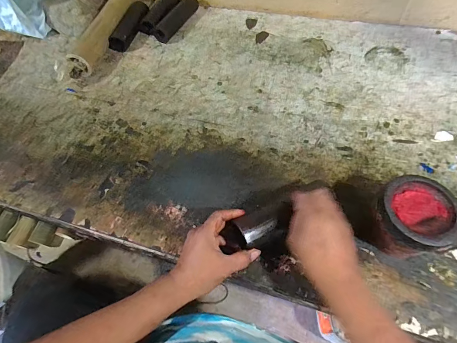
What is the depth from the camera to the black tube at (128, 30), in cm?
85.4
